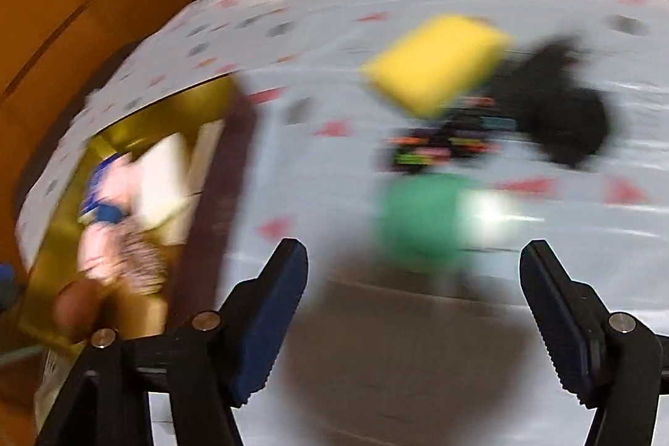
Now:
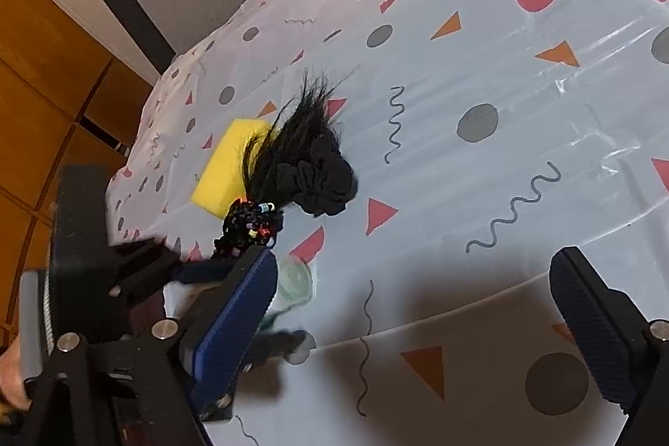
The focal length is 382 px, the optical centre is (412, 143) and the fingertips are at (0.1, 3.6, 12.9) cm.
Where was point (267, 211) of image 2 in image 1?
[488, 128]
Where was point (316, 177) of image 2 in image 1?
[591, 125]
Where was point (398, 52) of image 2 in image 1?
[644, 51]
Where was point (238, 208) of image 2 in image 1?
[476, 109]
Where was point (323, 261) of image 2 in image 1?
[551, 210]
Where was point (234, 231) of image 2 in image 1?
[449, 130]
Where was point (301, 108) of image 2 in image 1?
[557, 47]
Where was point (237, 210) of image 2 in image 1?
[473, 112]
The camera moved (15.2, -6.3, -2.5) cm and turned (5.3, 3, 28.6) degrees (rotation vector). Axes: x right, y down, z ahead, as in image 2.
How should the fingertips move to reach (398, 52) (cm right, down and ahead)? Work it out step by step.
In image 1: (644, 51)
Lens distortion: too large to triangulate
Depth by eye ≈ 33.9 cm
Right of the camera = (x − centre x) × depth / focal length = (398 − 412) × 33.9 / 382 = -1.2 cm
Down from the camera = (y − centre y) × depth / focal length = (52 − 143) × 33.9 / 382 = -8.1 cm
Offset = (right, down, depth) − fingertips = (-1.2, -8.1, 33.9) − (0.1, 3.6, 12.9) = (-1.3, -11.7, 21.0) cm
Between the fingers? no
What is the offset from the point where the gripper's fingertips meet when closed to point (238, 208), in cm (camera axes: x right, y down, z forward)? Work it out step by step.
In image 1: (476, 109)
Lens distortion: too large to triangulate
Depth by eye ≈ 27.4 cm
Right of the camera ≈ -13.6 cm
Down from the camera ≈ 5.1 cm
Offset = (right, down, depth) − fingertips = (-13.6, 5.1, 27.4) − (0.1, 3.6, 12.9) = (-13.7, 1.5, 14.5) cm
Between the fingers? no
